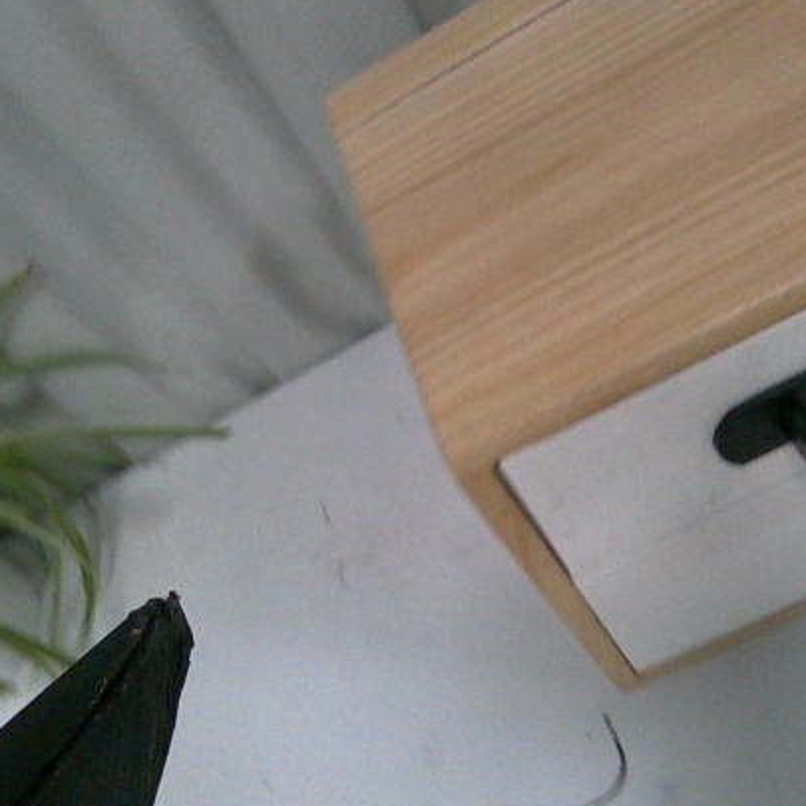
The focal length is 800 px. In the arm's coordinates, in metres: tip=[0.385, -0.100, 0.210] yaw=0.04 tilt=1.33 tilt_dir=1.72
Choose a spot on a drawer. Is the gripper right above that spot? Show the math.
Drawer: at (669, 506)
Going straight down, the gripper lands at: (619, 787)
Gap right in the picture ≈ 0.021 m
Gap up in the picture ≈ 0.107 m
Picture right, in the arm's axes = (cos(yaw), sin(yaw)) = (cos(0.04), sin(0.04)) = (0.999, 0.040)
Picture up, in the arm's axes = (-sin(yaw), cos(yaw)) = (-0.040, 0.999)
Move = gap right * picture right + gap up * picture up = 0.021 * (0.999, 0.040) + 0.107 * (-0.040, 0.999) = (0.017, 0.108) m
New position = tip + move = (0.385, -0.100) + (0.017, 0.108) = (0.402, 0.008) m
Distance to move = sqrt(0.017^2 + 0.108^2) = 0.109 m
Lined up (within 0.02 m)? 0.109 >= 0.02, so no
